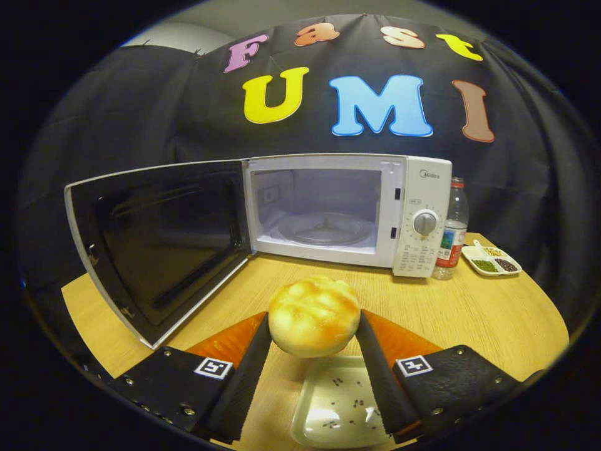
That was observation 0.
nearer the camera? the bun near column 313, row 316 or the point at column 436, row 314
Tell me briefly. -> That's the bun near column 313, row 316.
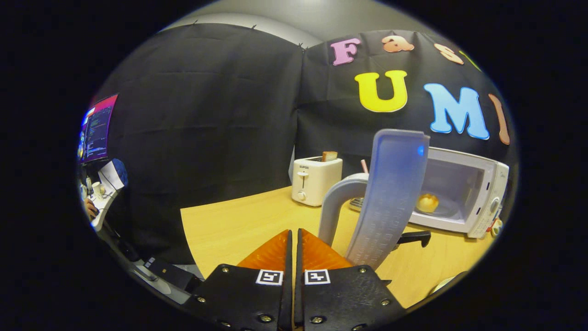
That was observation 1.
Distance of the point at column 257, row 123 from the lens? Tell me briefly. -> I'd estimate 791 millimetres.
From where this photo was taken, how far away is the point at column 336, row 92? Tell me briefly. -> About 767 millimetres.
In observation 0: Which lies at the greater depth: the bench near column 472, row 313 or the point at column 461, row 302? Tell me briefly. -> The point at column 461, row 302, by depth.
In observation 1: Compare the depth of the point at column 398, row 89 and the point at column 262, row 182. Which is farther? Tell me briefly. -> That would be the point at column 262, row 182.
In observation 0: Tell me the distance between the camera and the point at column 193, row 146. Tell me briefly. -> 854 millimetres or so.
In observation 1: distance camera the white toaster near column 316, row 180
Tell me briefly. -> Around 447 millimetres.
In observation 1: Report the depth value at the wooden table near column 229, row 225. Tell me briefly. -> It's roughly 355 millimetres from the lens.
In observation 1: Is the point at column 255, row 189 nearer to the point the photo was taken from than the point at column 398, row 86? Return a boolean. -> False
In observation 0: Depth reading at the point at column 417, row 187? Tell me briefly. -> Its depth is about 272 millimetres.
